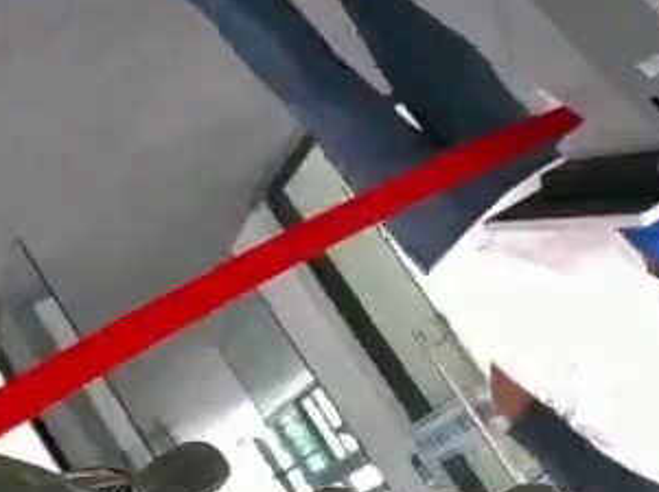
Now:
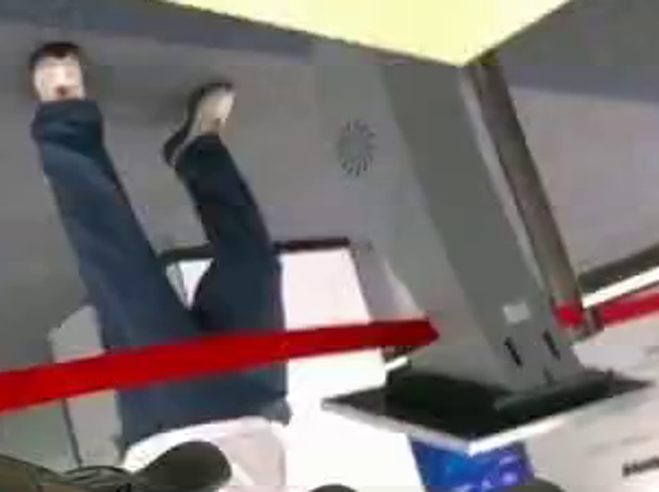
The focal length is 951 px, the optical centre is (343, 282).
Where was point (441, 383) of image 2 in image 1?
[596, 165]
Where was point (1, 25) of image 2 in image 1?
out of view
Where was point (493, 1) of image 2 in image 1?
out of view
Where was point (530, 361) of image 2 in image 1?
out of view
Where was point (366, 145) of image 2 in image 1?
out of view
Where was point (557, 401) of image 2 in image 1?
out of view
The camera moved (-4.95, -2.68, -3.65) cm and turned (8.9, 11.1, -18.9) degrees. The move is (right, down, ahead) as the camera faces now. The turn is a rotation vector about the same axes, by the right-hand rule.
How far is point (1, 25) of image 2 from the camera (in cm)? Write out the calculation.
Same point in image 1: out of view, so can't triangulate
Estimated depth ≈ 177.2 cm
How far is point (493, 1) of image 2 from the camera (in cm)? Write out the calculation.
Same point in image 1: out of view, so can't triangulate
Estimated depth ≈ 63.4 cm
